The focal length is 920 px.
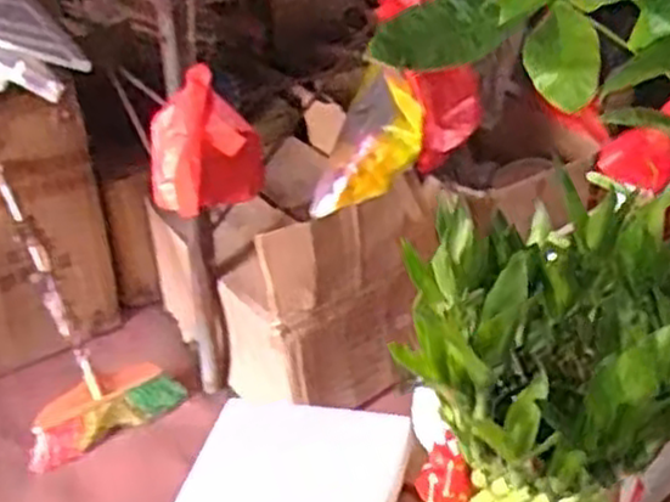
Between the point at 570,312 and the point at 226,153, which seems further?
the point at 226,153

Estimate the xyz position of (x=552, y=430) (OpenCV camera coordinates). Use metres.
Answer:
(0.096, 0.080, 0.401)

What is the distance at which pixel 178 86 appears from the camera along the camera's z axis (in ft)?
5.956

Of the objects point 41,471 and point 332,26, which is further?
point 332,26

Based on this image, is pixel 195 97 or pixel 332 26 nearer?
pixel 195 97

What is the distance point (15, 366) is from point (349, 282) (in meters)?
0.906

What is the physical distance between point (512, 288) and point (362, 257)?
4.704ft

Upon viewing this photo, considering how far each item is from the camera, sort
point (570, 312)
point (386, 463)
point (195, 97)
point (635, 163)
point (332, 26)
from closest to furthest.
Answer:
point (570, 312), point (635, 163), point (386, 463), point (195, 97), point (332, 26)

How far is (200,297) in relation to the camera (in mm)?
2262

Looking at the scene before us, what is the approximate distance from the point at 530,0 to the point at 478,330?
271 millimetres

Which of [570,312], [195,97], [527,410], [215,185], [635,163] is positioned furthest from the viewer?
[215,185]

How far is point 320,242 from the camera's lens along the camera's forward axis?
1.841 metres

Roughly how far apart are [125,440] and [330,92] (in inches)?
36.25

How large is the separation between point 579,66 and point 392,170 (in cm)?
127.2

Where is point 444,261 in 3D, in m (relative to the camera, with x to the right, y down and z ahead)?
(0.055, 0.006, 0.458)

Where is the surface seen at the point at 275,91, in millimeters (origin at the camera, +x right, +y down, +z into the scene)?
(-141, -383, 2234)

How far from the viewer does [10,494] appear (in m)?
2.076

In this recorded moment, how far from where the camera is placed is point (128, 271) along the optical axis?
7.711ft

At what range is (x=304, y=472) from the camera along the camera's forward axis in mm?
871

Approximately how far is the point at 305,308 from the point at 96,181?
66.1cm

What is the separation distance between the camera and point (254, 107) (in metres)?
2.292

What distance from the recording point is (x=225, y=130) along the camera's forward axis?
5.803ft

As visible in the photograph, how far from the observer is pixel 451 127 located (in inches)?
75.83
